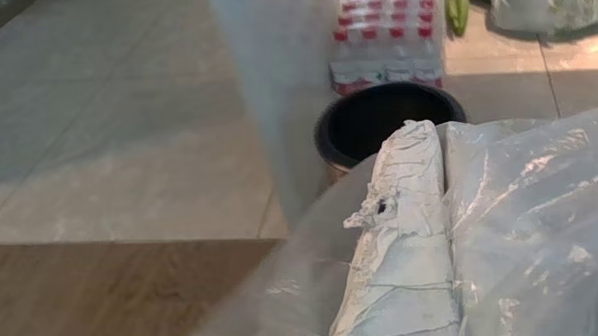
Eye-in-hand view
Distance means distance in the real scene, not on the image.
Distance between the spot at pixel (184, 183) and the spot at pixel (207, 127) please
0.20 m.
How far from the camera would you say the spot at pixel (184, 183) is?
1.21 m.
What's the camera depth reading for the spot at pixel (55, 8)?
2.14 m.
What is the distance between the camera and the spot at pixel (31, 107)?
1.60 m.
